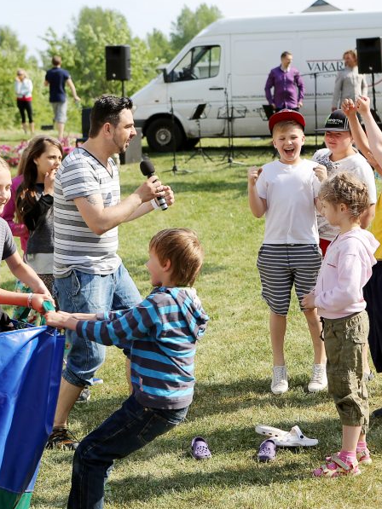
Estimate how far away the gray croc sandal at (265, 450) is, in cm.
432.8
